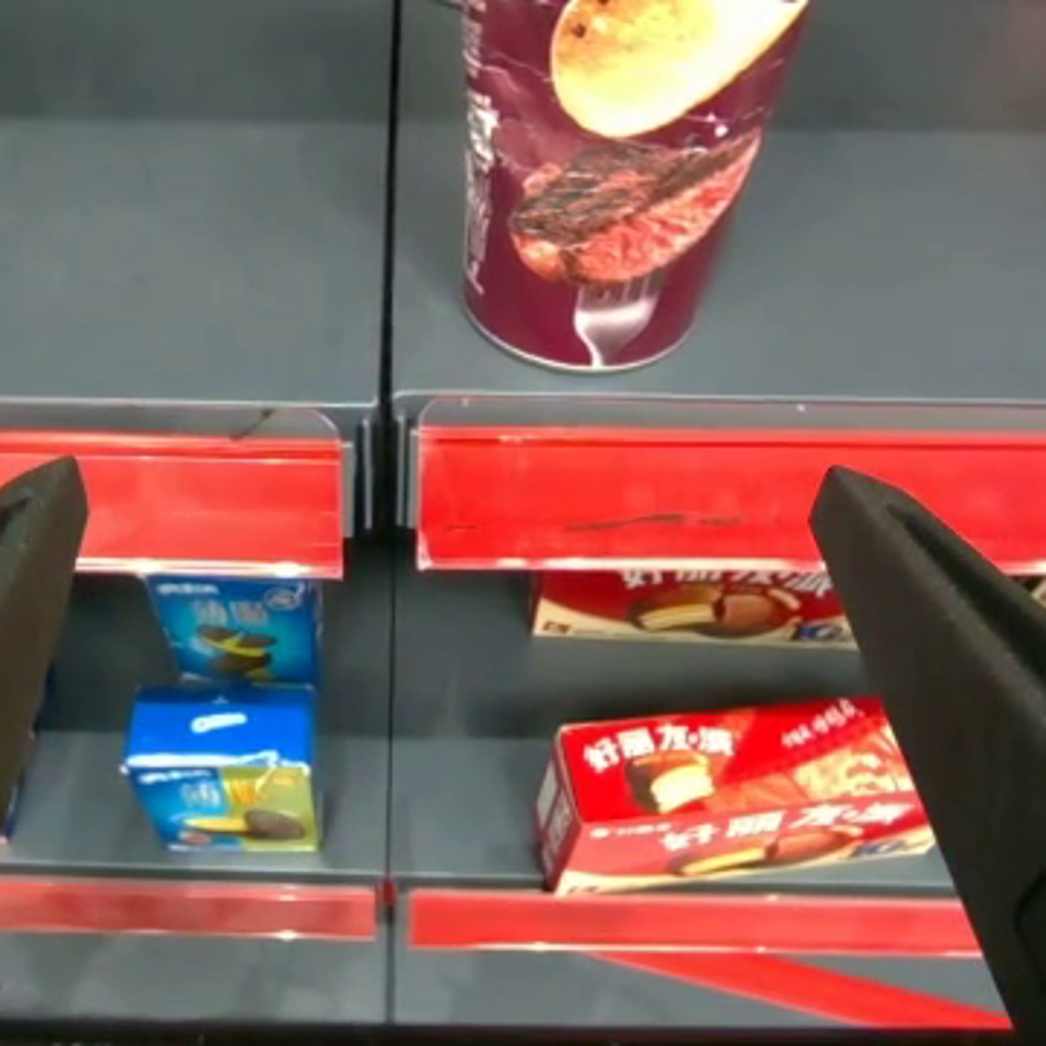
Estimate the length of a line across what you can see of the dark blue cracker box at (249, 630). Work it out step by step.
Physical span ≈ 9.7 cm
Opposite edges: (162, 628), (316, 632)
Span in pixels = √((316 - 162)² + (632 - 628)²) = 154 px
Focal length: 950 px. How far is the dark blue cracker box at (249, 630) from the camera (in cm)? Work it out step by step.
Depth = focal length · physical span / span in pixels = 950 · 9.7 / 154 = 59.8 cm
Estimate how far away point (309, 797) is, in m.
0.512
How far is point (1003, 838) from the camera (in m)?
0.085
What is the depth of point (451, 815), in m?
0.600
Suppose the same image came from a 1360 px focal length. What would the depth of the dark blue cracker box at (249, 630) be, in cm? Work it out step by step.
Depth = focal length · physical span / span in pixels = 1360 · 9.7 / 154 = 85.7 cm
